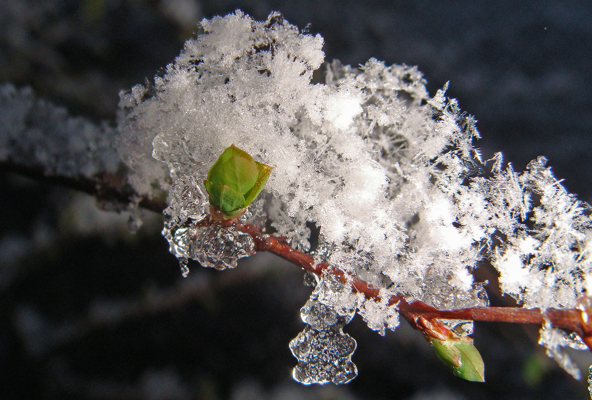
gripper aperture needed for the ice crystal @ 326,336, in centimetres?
About 0.8cm.
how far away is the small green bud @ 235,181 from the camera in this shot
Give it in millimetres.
About 45mm.
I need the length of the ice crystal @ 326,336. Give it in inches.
About 0.6in.
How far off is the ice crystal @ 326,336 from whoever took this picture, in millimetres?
About 56mm.
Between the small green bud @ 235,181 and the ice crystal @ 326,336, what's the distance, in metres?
About 0.027m.
